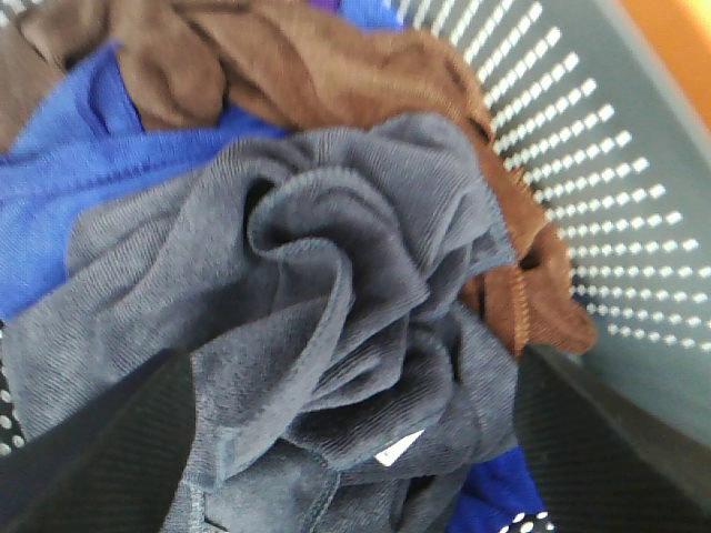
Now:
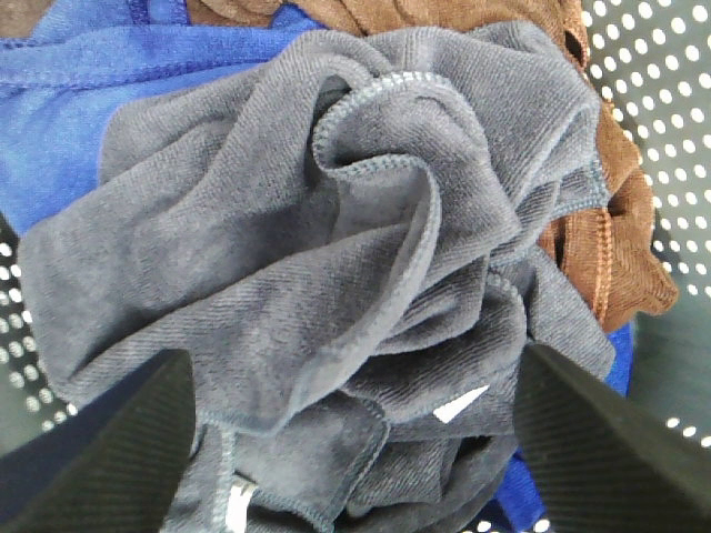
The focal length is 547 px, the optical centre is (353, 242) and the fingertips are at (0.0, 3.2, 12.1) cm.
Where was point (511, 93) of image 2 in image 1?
[409, 180]
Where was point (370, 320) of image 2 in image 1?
[282, 386]
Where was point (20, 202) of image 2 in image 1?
[3, 296]
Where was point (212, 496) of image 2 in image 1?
out of view
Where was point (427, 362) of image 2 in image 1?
[363, 414]
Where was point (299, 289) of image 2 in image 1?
[236, 360]
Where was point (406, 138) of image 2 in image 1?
[323, 222]
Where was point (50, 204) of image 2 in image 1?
[29, 296]
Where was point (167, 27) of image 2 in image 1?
[123, 137]
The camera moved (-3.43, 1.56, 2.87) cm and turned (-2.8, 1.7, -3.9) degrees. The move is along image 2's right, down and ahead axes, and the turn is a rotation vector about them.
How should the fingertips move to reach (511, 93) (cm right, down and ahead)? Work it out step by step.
Match in image 1: (409, 180)
Lens distortion: small
Without the rotation = (409, 180) rotated by (2.8, -1.7, 3.9) degrees = (398, 156)
Shift in x = 398 - 511 = -113 px
Pixels from centre = 398 - 353 = 45 px
Depth = (focal length * move right - pixels from centre * move ahead) / shift = (547 * (-3.43) - 45 * 2.87) / (-113) = (-1876.21 - 129.15) / (-113) = -2005.36 / (-113) = 17.7 cm
Right of the camera = (x - centre x) * depth / focal length = (511 - 353) * 17.7 / 547 = 5.1 cm
Down from the camera = (y - centre y) * depth / focal length = (93 - 242) * 17.7 / 547 = -4.8 cm
Offset = (right, down, depth) - fingertips = (5.1, -4.8, 17.7) - (0.0, 3.2, 12.1) = (5.1, -8.0, 5.6) cm
Would closing now pinch that exact spot? no
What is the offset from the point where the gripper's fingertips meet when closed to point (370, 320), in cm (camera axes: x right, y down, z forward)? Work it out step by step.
Match in image 1: (282, 386)
Lens distortion: small
Without the rotation = (282, 386) rotated by (2.8, -1.7, 3.9) degrees = (258, 353)
Shift in x = 258 - 370 = -112 px
Pixels from centre = 258 - 353 = -95 px
Depth = (focal length * move right - pixels from centre * move ahead) / shift = (547 * (-3.43) - (-95) * 2.87) / (-112) = (-1876.21 - (-272.65)) / (-112) = -1603.56 / (-112) = 14.3 cm
Right of the camera = (x - centre x) * depth / focal length = (370 - 353) * 14.3 / 547 = 0.4 cm
Down from the camera = (y - centre y) * depth / focal length = (320 - 242) * 14.3 / 547 = 2.0 cm
Offset = (right, down, depth) - fingertips = (0.4, 2.0, 14.3) - (0.0, 3.2, 12.1) = (0.4, -1.2, 2.2) cm
Would closing now pinch that exact spot? no
